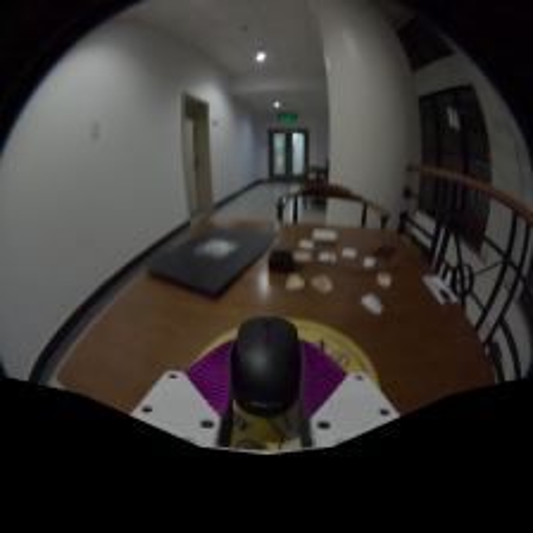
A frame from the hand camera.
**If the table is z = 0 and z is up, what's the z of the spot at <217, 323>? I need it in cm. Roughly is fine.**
0

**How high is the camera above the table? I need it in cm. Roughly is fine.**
22

